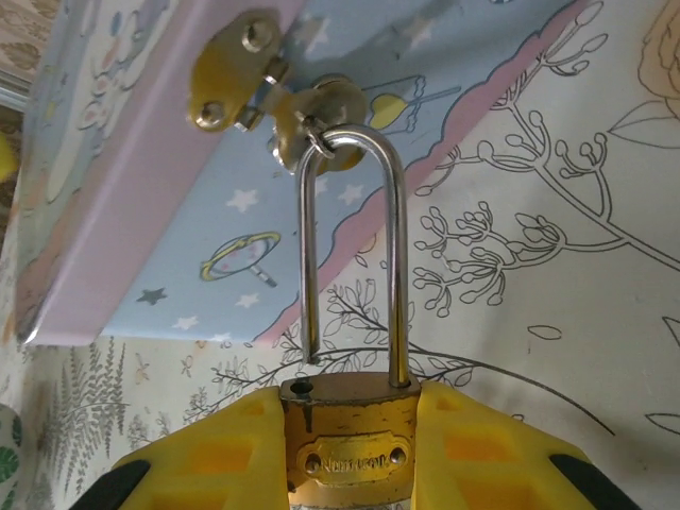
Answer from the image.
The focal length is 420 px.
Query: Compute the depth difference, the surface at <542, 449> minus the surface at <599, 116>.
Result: -26 millimetres
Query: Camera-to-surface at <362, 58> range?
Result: 84 millimetres
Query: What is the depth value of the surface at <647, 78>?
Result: 86 millimetres
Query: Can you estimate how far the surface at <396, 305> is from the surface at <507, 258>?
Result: 34 millimetres
